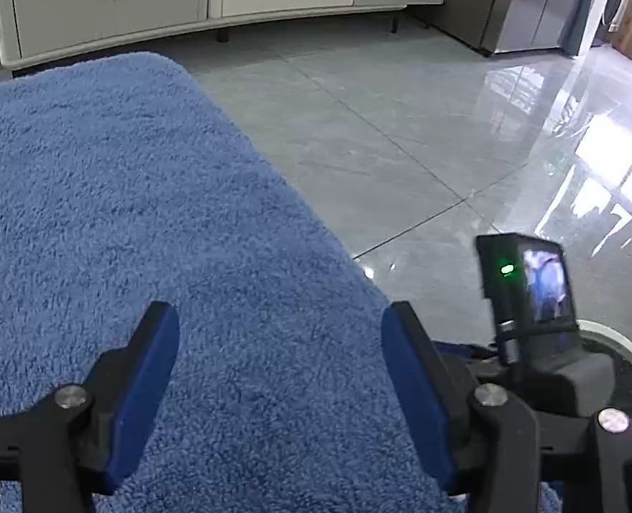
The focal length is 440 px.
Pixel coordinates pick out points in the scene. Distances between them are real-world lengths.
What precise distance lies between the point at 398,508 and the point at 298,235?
136 mm

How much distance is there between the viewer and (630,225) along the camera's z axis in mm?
1122

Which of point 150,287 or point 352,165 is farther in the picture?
point 352,165

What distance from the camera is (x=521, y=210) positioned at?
1057mm

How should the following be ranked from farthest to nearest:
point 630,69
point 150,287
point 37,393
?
point 630,69, point 150,287, point 37,393

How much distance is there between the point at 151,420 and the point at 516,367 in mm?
185

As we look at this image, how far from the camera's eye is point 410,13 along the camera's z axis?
1.911 metres

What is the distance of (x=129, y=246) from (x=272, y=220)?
0.239 ft

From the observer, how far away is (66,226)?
0.196 metres

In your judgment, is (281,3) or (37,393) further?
(281,3)

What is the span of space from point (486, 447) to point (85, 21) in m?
1.284

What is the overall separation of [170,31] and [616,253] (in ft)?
4.748

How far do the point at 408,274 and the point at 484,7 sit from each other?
1.483 meters

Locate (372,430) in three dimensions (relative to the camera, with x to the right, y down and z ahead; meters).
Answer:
(0.022, 0.067, 0.161)

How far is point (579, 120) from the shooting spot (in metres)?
1.549

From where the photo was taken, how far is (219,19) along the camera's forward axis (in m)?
1.221

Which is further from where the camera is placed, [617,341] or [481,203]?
[481,203]

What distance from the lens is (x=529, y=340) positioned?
20.9 cm

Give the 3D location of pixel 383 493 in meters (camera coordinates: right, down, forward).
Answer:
(0.026, 0.088, 0.145)

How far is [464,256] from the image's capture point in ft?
2.985

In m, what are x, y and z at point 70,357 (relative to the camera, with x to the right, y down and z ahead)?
(-0.097, 0.044, 0.156)

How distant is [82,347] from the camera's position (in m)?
0.159

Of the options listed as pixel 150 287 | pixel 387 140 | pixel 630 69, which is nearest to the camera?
pixel 150 287
